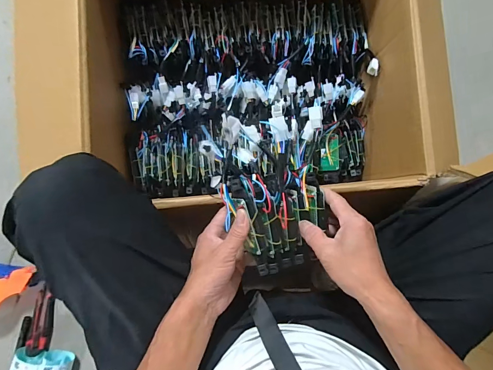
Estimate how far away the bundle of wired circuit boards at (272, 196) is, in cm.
46.5
